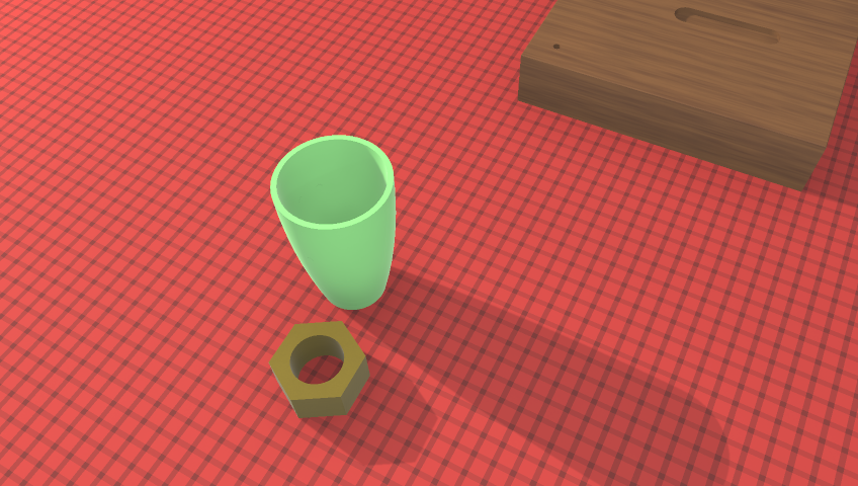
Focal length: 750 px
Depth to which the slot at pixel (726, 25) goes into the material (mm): 4 mm
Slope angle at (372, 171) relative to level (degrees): 87 deg
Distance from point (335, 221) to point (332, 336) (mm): 62 mm
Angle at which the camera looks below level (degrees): 54 deg
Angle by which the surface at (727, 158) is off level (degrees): 90 deg
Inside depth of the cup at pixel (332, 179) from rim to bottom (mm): 74 mm
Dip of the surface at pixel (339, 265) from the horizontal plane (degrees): 85 deg
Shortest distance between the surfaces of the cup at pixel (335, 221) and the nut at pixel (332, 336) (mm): 13 mm
